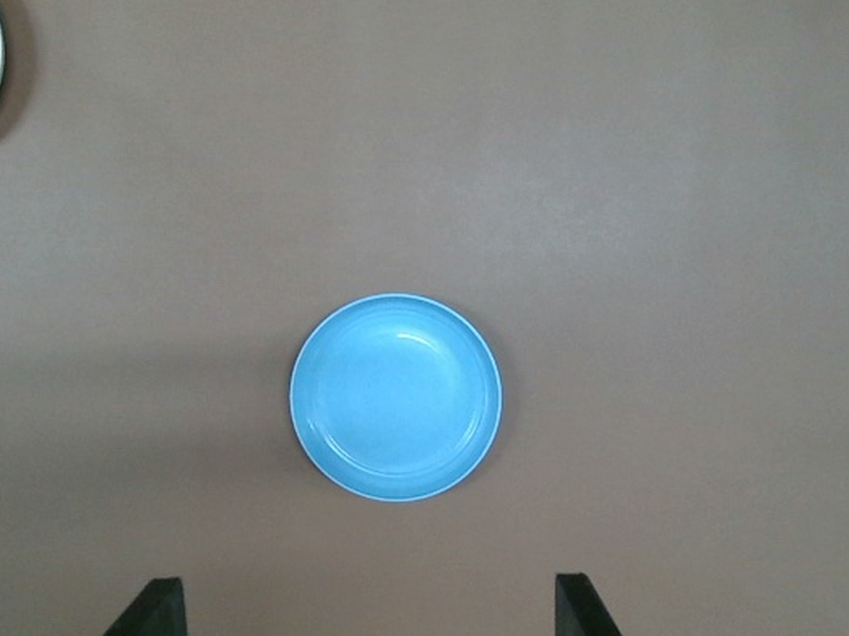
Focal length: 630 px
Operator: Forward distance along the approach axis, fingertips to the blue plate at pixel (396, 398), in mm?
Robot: Approximately 438 millimetres
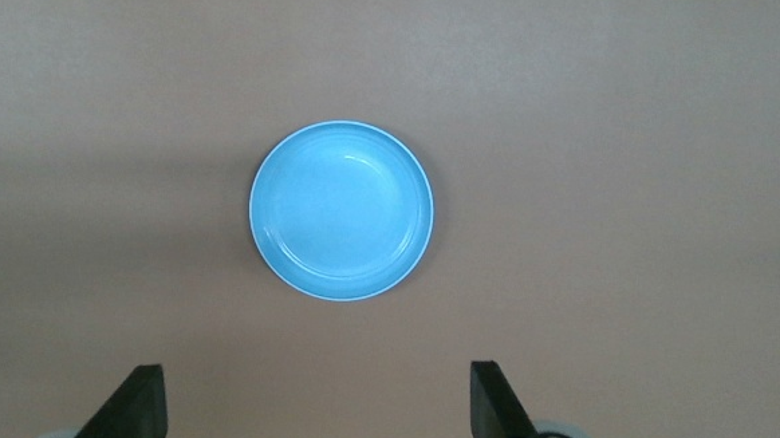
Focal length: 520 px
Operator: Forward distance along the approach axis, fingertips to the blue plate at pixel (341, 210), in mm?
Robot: Approximately 409 millimetres
